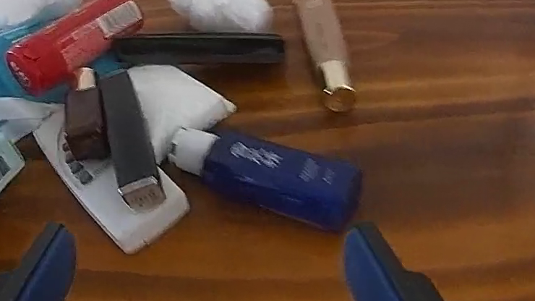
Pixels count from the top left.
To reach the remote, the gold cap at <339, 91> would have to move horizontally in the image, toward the left.
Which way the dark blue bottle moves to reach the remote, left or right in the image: left.
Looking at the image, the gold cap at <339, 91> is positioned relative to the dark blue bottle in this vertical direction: up.
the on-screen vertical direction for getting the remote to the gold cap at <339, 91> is up
